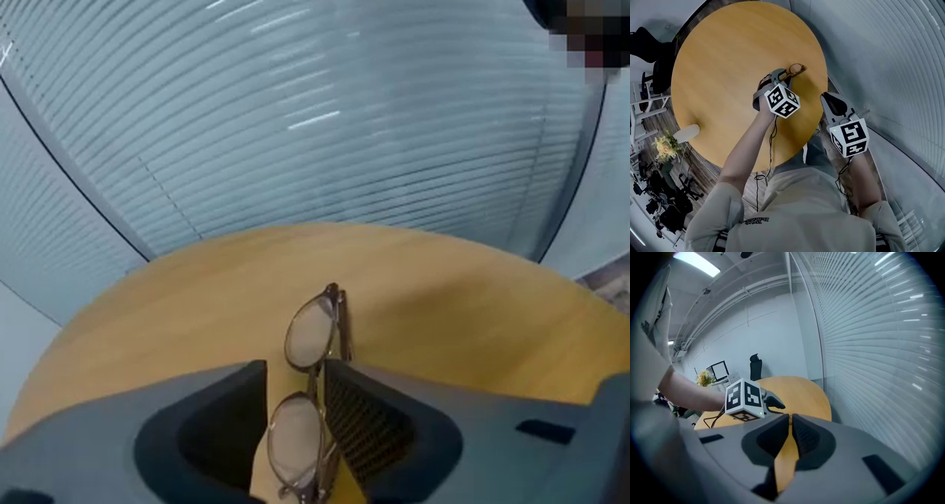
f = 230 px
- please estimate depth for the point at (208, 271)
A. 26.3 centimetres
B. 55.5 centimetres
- A
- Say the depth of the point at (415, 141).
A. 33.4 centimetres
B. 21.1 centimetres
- A
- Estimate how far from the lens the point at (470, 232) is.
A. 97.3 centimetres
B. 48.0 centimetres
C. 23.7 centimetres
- B
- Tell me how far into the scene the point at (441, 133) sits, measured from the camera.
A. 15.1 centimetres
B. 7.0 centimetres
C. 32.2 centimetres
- C
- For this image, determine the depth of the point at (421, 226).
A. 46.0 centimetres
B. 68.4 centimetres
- A
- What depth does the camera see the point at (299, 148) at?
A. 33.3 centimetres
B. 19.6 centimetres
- A
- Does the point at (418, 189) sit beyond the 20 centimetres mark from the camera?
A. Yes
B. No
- A
